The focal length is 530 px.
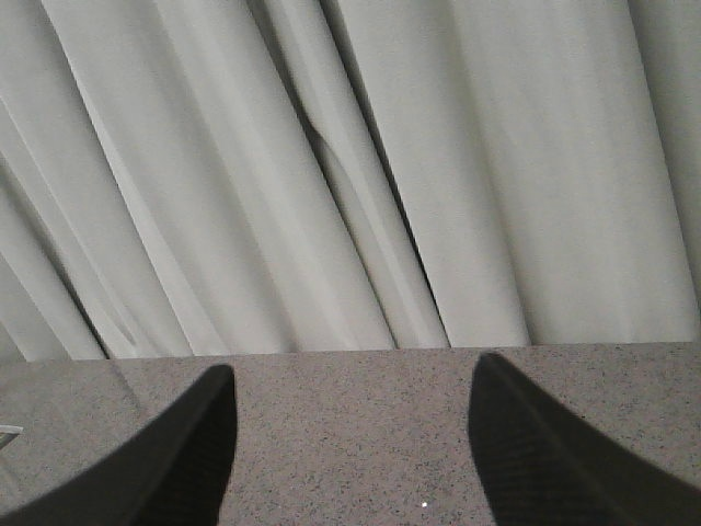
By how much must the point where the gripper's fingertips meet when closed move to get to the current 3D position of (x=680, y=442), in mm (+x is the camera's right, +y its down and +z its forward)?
(261, 121, 317)

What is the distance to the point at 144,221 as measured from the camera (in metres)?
0.762

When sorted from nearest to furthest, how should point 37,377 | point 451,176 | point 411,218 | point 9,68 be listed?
point 451,176, point 411,218, point 9,68, point 37,377

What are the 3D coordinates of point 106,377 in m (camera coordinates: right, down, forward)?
(-0.422, 0.215, 0.920)

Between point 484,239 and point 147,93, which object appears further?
point 147,93

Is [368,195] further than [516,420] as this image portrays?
Yes

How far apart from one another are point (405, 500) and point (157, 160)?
504 mm

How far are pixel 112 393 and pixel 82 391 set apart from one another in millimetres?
85

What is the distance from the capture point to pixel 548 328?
619 millimetres

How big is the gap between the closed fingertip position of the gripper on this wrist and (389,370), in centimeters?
55.3

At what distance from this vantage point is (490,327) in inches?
24.74

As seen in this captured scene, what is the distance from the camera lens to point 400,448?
53.1 cm

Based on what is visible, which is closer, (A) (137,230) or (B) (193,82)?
(B) (193,82)

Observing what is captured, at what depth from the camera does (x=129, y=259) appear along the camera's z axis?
0.830 m

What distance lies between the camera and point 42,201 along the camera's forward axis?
838mm

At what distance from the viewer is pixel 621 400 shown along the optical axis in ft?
1.623

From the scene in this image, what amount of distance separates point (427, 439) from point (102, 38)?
0.585 m

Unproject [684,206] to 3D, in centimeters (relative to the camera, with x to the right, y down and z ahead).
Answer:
(30.7, -4.2, 50.4)

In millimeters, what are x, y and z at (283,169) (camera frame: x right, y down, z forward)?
(-86, -98, 641)

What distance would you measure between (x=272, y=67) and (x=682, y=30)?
40.1 centimetres

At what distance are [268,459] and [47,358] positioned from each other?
721 millimetres

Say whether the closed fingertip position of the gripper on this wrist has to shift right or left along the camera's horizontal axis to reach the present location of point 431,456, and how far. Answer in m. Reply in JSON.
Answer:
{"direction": "right", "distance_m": 0.071}

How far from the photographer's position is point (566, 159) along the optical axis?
0.529 meters

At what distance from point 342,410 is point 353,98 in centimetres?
35.0

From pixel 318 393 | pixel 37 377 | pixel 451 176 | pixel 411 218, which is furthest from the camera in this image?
pixel 37 377

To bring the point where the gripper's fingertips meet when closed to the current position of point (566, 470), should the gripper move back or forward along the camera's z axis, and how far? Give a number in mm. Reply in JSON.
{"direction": "back", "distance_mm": 46}

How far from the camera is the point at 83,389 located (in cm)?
90.5
